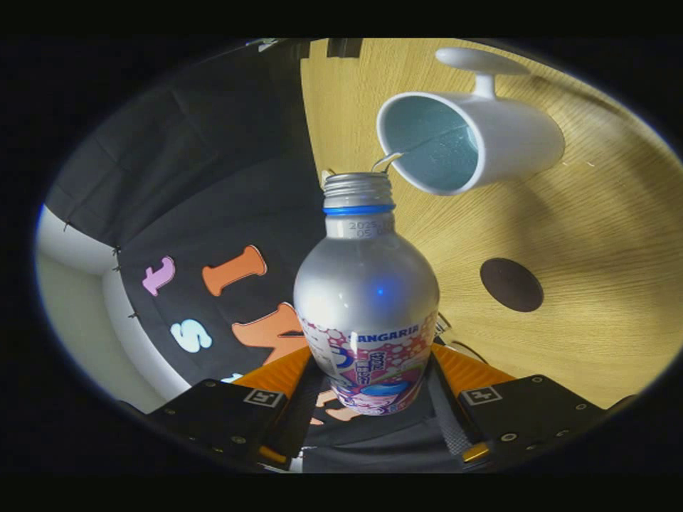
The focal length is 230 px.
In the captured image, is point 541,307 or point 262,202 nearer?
point 541,307

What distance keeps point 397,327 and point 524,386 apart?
0.200 ft

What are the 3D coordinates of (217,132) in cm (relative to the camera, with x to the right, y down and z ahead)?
(-37.4, -41.6, 51.8)

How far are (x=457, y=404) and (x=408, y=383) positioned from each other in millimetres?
39

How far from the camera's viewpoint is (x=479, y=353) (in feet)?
1.00

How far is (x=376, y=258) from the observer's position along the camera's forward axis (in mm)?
80

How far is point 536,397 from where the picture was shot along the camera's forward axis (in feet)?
0.14

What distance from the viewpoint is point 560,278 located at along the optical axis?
11.1 cm

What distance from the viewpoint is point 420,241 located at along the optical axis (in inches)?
11.18

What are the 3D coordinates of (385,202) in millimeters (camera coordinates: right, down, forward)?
(16, -23, 85)

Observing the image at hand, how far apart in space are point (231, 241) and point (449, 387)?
71.0 cm

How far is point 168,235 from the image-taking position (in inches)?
24.70

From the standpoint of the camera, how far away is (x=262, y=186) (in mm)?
662

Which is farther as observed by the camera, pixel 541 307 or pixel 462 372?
pixel 541 307

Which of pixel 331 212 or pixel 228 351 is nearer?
pixel 331 212

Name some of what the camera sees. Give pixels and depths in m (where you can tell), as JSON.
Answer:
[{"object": "dark round coaster", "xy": [511, 284], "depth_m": 0.168}, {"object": "white mug", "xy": [470, 139]}, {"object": "black cloth wall", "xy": [203, 178], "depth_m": 0.606}, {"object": "wooden table", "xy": [616, 235]}, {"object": "silver aluminium bottle", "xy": [366, 284], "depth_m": 0.076}]

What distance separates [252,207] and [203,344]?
1.765 feet

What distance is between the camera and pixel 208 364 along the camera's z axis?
61.8 centimetres
